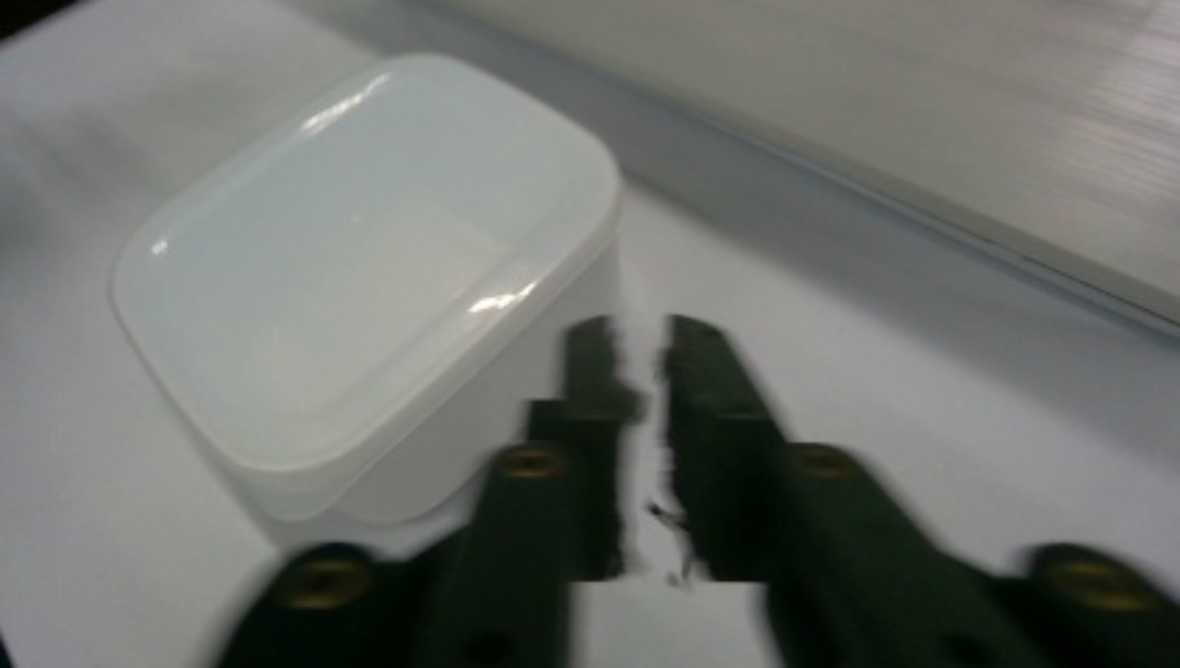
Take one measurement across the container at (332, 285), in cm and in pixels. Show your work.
Real span ≈ 12.1 cm
Edge pixels: (198, 428), (600, 143)
Span in the image = √((600 − 198)² + (428 − 143)²) = 493 px
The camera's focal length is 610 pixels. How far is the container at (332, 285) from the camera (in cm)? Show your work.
Distance = focal length × real span ÷ span in the image = 610 × 12.1 ÷ 493 = 15.0 cm
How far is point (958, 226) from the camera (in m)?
0.205
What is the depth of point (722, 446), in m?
0.076
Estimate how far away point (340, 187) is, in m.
0.171
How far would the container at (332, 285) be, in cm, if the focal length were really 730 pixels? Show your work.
Distance = focal length × real span ÷ span in the image = 730 × 12.1 ÷ 493 = 17.9 cm
